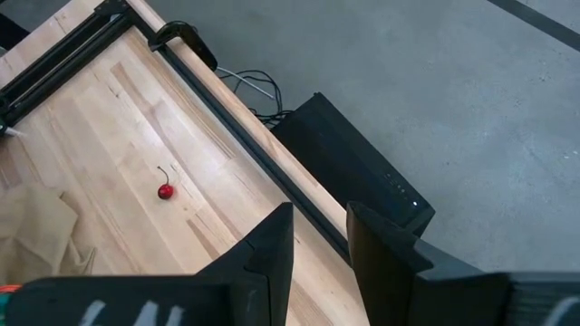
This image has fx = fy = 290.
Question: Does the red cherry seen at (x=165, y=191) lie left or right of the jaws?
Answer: left

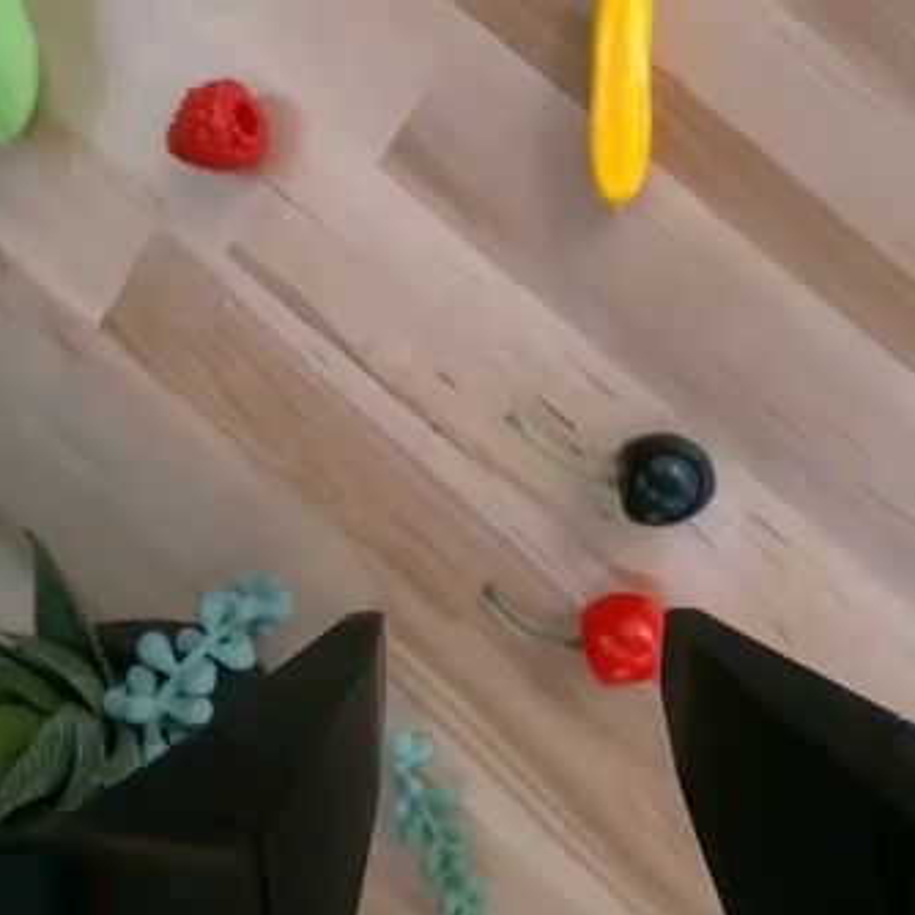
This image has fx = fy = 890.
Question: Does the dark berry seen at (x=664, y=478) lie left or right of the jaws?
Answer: right

